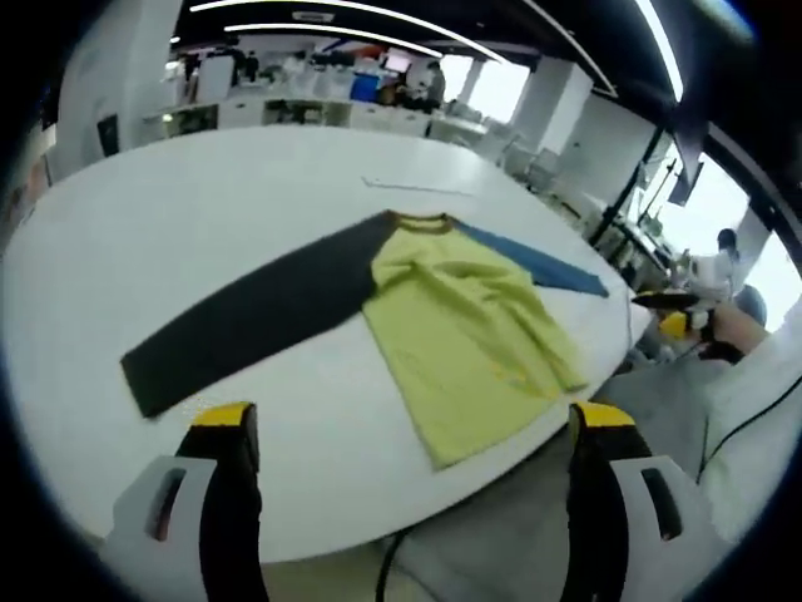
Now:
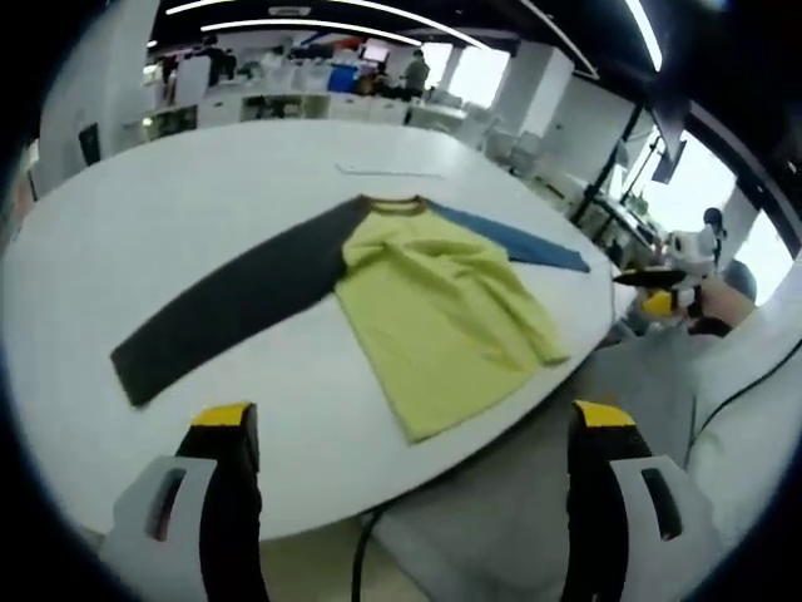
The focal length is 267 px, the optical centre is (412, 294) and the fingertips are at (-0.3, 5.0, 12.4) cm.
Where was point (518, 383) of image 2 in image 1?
[540, 409]
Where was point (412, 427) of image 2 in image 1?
[438, 453]
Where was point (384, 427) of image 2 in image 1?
[409, 451]
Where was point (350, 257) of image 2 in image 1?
[379, 276]
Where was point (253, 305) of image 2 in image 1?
[277, 320]
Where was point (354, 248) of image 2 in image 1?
[383, 267]
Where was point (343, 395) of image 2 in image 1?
[370, 419]
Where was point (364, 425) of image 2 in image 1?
[387, 449]
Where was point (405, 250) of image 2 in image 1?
[434, 271]
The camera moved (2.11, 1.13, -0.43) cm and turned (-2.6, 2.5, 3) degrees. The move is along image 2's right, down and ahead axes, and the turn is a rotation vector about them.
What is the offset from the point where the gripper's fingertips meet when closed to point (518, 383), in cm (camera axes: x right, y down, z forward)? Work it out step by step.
Same point in image 1: (540, 409)
Lens distortion: too large to triangulate
Depth by eye ≈ 28.2 cm
Right of the camera ≈ 12.4 cm
Down from the camera ≈ 10.4 cm
Offset = (right, down, depth) - fingertips = (12.4, 10.4, 28.2) - (-0.3, 5.0, 12.4) = (12.7, 5.4, 15.8) cm
Between the fingers? no
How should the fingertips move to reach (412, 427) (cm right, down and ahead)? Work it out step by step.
Same point in image 1: (438, 453)
Lens distortion: too large to triangulate
Depth by eye ≈ 21.6 cm
Right of the camera ≈ 0.0 cm
Down from the camera ≈ 11.8 cm
Offset = (right, down, depth) - fingertips = (0.0, 11.8, 21.6) - (-0.3, 5.0, 12.4) = (0.3, 6.8, 9.2) cm
Between the fingers? no
